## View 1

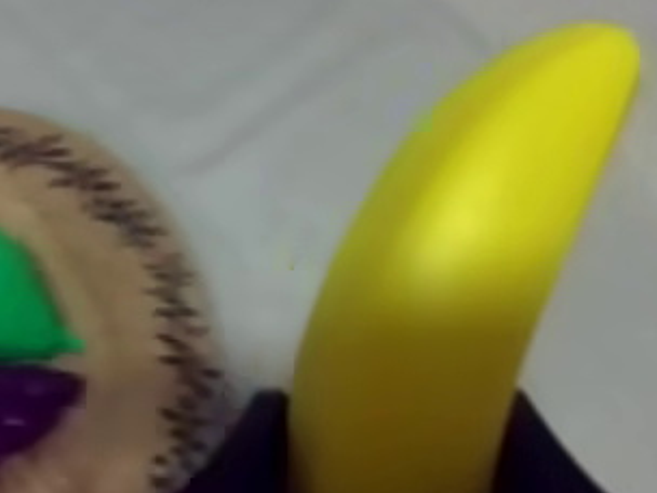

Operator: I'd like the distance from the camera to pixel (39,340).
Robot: 37.7 centimeters
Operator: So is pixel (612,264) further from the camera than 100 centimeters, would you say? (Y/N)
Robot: N
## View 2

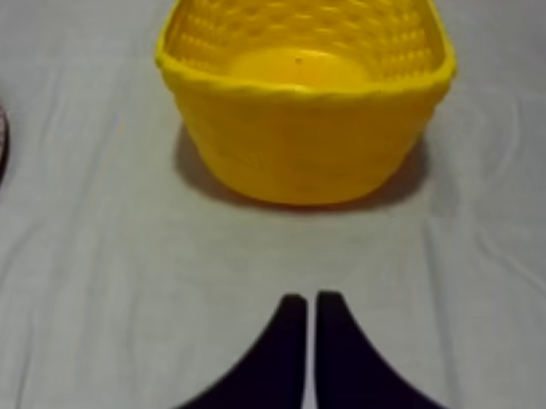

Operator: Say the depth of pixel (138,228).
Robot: 32.7 centimeters
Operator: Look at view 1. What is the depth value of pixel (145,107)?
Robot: 45.3 centimeters
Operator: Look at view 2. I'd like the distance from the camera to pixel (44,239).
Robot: 31.7 centimeters
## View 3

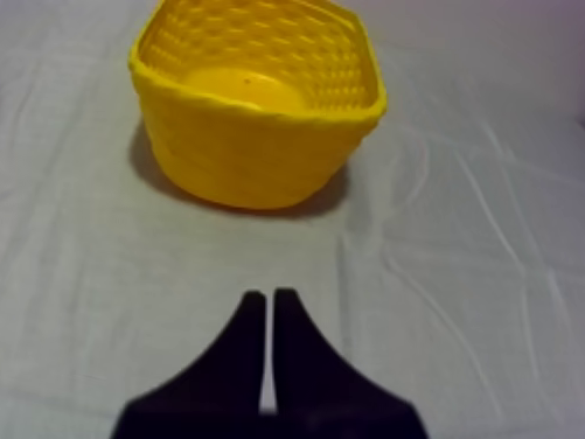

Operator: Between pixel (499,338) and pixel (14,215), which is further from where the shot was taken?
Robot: pixel (499,338)
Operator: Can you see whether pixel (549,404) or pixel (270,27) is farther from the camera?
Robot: pixel (270,27)
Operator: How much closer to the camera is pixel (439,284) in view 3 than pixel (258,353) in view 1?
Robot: 5.9 centimeters
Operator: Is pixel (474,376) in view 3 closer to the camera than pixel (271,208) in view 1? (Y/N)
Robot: Y
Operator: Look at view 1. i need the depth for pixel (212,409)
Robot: 38.4 centimeters
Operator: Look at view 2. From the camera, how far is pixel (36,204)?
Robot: 33.7 centimeters
